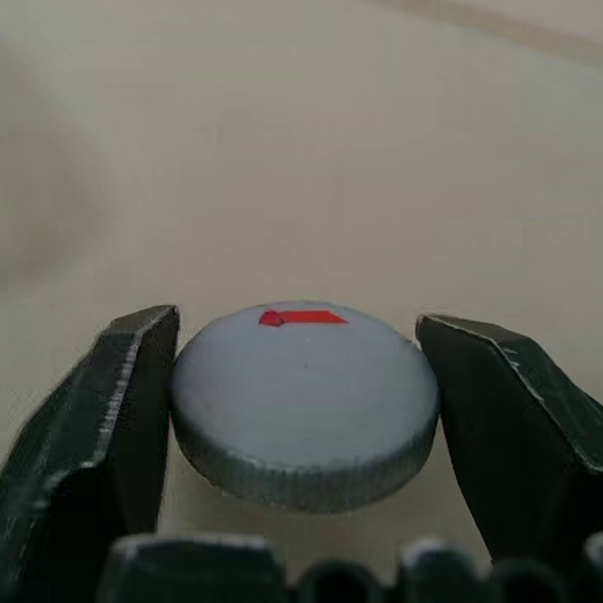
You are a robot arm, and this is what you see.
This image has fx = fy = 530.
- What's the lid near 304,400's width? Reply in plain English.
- 4.2 centimeters or so.
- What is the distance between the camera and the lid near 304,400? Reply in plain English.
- Roughly 7.9 centimeters from the viewpoint.
